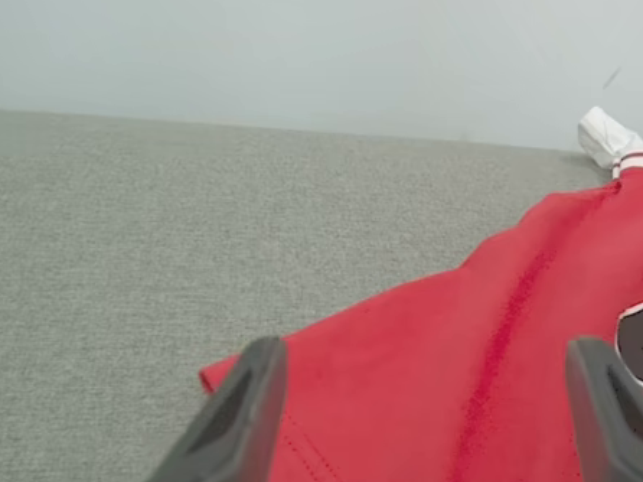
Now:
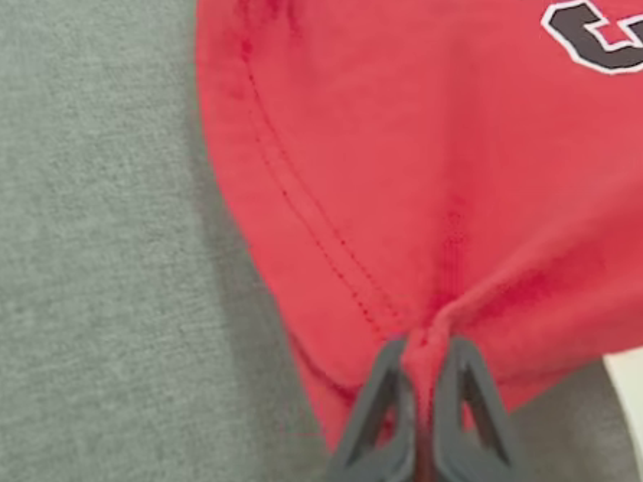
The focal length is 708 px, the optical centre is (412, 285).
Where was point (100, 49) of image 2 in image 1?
[312, 304]
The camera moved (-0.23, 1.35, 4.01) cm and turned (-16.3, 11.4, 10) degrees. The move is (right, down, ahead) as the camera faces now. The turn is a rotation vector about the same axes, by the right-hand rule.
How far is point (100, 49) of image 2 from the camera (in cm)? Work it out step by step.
Same point in image 1: (312, 304)
Lens distortion: small
Without the rotation = (312, 304) rotated by (16.3, -11.4, -10) degrees = (143, 127)
Shift in y = 127 - 49 = 78 px
Pixels from centre = 127 - 285 = -158 px
Depth = (focal length * move down - pixels from centre * move ahead) / shift = (708 * 1.35 - (-158) * 4.01) / 78 = (955.8 - (-633.58)) / 78 = 1589.38 / 78 = 20.4 cm
